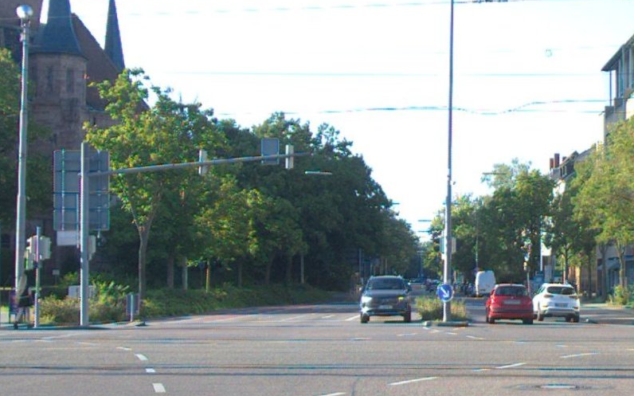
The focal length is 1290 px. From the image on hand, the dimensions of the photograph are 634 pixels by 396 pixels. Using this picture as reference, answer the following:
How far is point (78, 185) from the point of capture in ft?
159

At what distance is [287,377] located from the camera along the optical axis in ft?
60.7

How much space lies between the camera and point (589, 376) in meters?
18.3

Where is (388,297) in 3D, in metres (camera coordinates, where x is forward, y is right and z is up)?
(49.19, 2.73, -3.64)

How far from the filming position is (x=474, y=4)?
21620 millimetres

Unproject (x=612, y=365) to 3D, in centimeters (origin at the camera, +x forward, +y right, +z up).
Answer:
(2064, 483, -260)

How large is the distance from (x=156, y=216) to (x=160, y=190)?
146 cm

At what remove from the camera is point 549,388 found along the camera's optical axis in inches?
627

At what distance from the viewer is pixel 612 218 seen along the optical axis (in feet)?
246

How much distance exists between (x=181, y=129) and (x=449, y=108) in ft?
86.2

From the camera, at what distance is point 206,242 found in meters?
78.3

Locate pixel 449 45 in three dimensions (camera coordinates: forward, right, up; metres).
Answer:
(45.89, 4.74, 5.21)

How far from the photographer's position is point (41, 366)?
2131 cm

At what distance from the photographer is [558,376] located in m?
18.4
